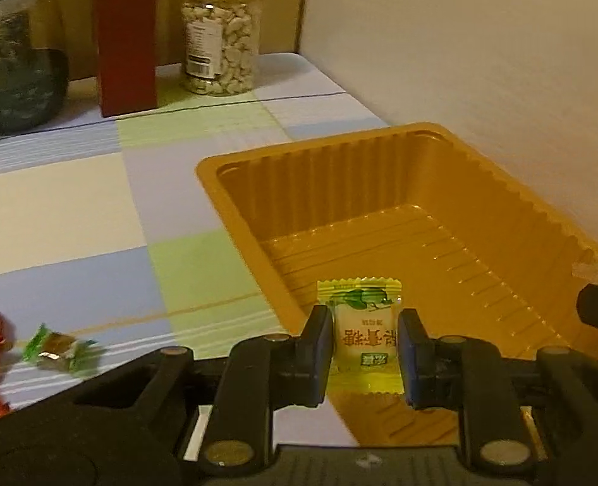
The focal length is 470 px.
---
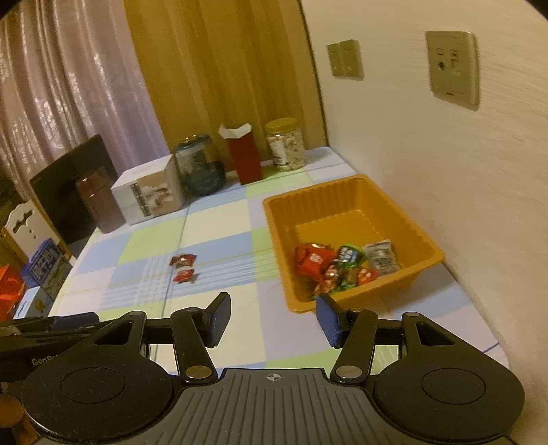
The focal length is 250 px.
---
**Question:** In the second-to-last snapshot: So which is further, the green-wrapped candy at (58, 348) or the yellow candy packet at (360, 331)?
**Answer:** the green-wrapped candy

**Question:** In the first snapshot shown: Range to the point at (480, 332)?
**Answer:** 297 mm

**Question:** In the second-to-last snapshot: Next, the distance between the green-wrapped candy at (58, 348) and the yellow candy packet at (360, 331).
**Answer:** 197 mm

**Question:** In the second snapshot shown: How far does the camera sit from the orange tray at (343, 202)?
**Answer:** 494 mm

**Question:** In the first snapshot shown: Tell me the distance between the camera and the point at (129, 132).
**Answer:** 465 mm

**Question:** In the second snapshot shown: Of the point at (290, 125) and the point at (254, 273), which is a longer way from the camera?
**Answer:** the point at (290, 125)

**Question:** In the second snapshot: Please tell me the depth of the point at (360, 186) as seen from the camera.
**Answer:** 478 mm

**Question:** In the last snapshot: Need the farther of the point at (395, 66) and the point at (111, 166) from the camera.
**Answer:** the point at (111, 166)

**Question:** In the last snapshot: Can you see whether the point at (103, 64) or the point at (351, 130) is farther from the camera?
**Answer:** the point at (103, 64)

